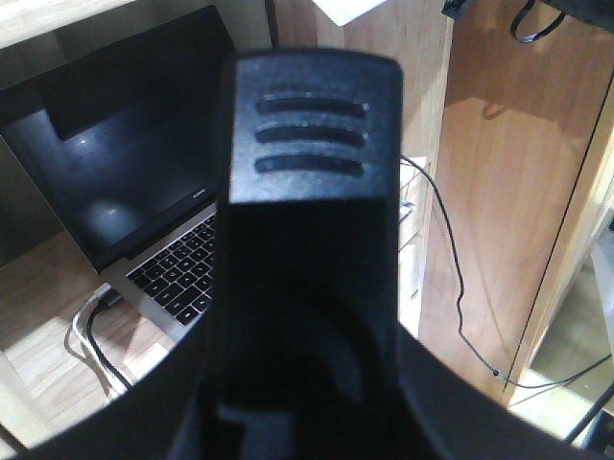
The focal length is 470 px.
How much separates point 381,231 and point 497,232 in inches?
33.23

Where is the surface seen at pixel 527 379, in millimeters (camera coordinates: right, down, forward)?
(559, 406, 1143)

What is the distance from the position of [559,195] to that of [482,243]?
19.2cm

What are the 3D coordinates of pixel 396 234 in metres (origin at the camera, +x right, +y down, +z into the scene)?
(0.019, 0.004, 0.088)

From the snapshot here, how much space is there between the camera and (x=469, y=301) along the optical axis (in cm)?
100.5

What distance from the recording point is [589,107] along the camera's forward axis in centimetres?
62.8

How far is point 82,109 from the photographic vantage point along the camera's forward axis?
51.2 cm

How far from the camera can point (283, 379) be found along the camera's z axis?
0.266 feet

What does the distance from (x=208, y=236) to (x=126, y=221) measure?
9.6 cm

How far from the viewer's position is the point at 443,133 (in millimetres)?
817

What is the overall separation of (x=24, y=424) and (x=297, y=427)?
0.350m

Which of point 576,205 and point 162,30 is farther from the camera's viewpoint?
point 576,205

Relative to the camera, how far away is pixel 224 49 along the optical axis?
2.057ft

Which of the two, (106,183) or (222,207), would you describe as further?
(106,183)

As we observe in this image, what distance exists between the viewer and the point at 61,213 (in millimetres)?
507

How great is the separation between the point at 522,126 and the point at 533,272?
0.287 meters

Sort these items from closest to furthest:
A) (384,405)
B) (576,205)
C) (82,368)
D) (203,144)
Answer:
(384,405) < (82,368) < (203,144) < (576,205)

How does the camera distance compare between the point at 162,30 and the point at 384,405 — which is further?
the point at 162,30

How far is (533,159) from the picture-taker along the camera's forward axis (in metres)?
0.725

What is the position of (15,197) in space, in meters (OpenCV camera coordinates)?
(-0.339, -0.017, 0.579)

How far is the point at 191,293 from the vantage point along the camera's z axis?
1.624ft

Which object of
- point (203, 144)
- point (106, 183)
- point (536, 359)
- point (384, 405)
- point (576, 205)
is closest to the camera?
point (384, 405)

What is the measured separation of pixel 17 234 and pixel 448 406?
639 millimetres
